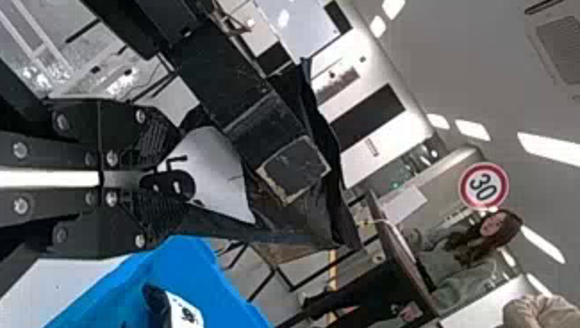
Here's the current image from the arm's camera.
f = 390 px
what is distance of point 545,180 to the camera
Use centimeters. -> 418.7 centimeters from the camera.
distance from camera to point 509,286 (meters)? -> 6.276 meters, roughly.
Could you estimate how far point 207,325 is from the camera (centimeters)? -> 54.6 centimeters, roughly.
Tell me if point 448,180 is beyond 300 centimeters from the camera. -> yep
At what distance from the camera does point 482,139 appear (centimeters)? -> 519.0 centimeters or so.
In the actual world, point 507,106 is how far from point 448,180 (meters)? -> About 1.510 meters.
